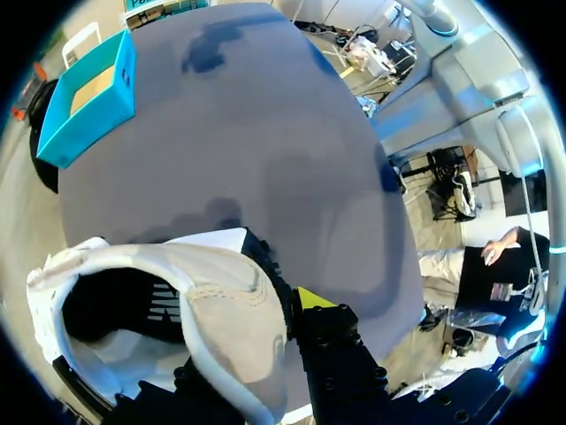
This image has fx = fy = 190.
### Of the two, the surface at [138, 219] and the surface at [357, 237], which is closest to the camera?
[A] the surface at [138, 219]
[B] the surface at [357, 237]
A

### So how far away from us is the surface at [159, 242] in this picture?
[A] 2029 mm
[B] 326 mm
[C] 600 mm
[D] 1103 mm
B

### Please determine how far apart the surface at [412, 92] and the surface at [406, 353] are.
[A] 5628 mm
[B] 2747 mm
B

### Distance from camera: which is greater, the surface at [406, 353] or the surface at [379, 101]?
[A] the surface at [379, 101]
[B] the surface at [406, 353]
B

